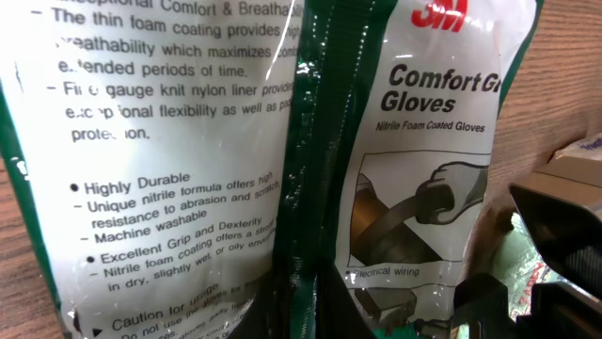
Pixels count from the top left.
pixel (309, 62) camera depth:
76 millimetres
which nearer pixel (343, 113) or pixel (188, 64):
Pixel (188, 64)
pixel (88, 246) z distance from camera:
63 millimetres
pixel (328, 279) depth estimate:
79 millimetres
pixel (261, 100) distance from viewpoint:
69 millimetres
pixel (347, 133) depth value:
89 millimetres
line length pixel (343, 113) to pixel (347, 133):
6 millimetres
